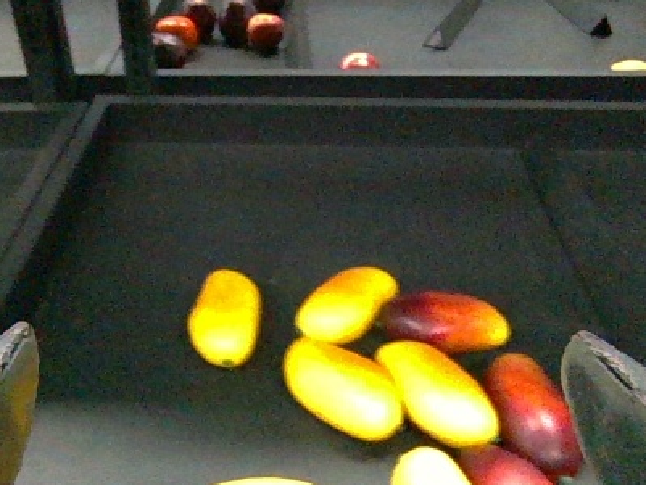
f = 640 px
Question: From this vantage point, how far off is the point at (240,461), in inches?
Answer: 21.6 inches

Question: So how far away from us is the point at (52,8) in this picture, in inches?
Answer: 33.1 inches

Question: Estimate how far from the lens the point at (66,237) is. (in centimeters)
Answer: 76.1 centimeters

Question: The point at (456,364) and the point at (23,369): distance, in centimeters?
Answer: 58.9 centimeters

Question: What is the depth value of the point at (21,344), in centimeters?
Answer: 9.0 centimeters

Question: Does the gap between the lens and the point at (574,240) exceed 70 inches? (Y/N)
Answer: N

